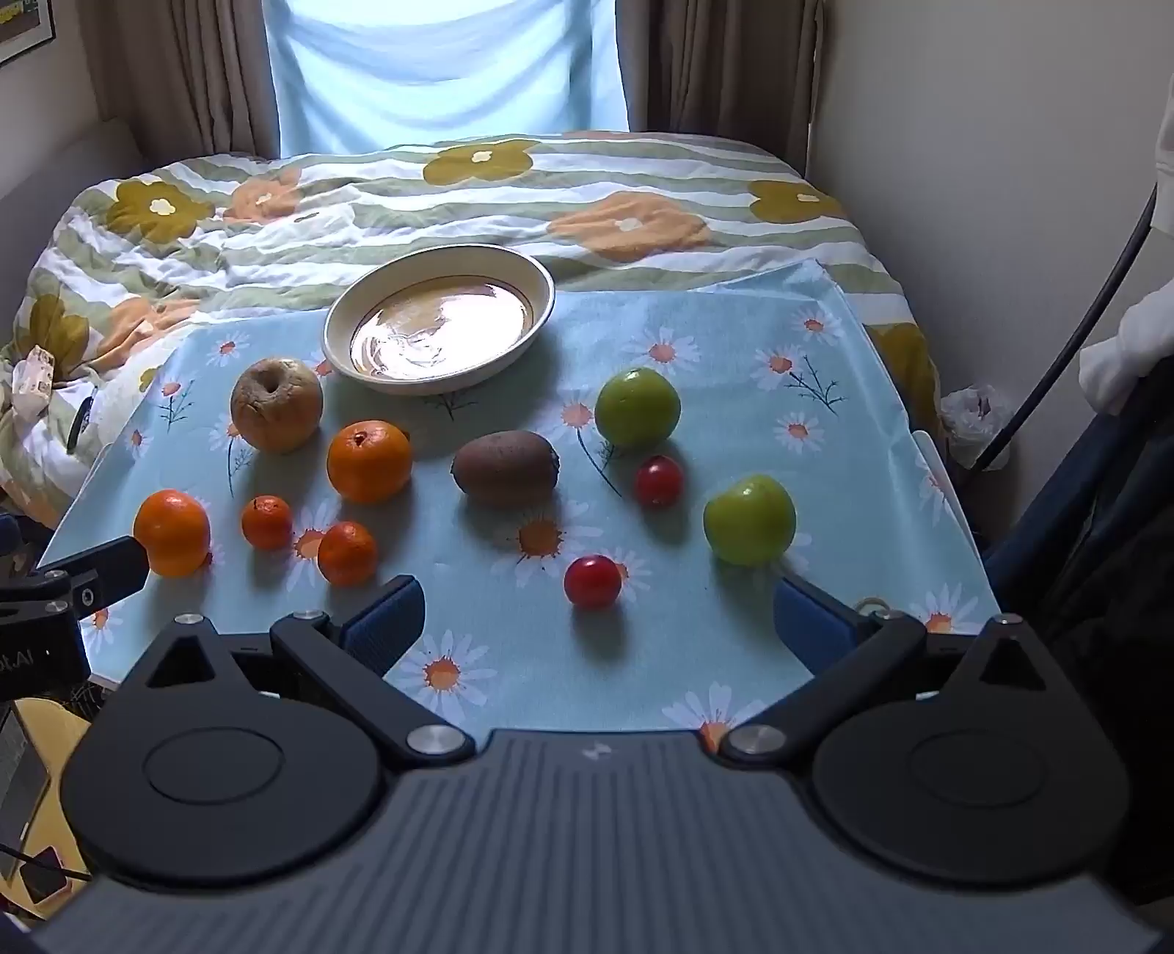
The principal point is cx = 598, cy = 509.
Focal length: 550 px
Question: Compute the position of the wrinkled brown apple relative to the camera in mm. Axis convention: x forward, y right, z up.
Answer: [331, -220, 33]

